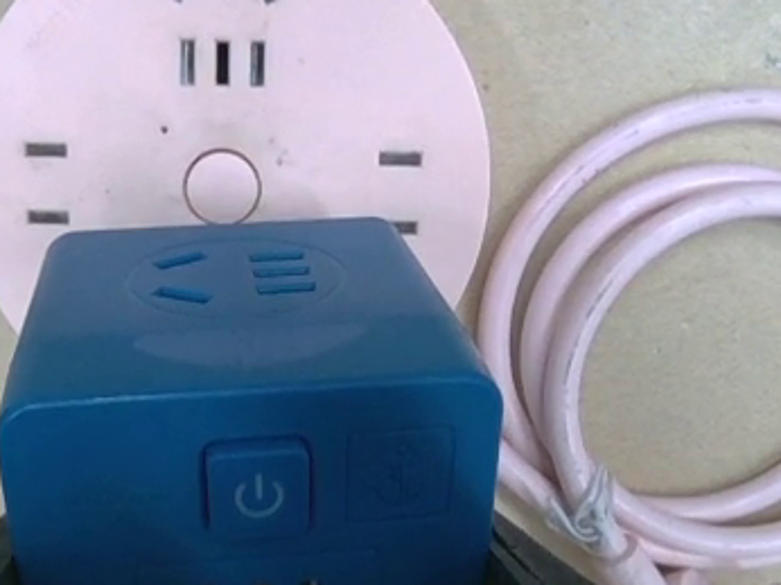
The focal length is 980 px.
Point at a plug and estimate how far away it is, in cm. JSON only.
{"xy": [249, 428], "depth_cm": 10.9}
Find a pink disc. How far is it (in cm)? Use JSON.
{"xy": [222, 77], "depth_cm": 17.8}
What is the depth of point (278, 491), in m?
0.112
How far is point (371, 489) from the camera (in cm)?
11.3
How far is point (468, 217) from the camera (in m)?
0.184
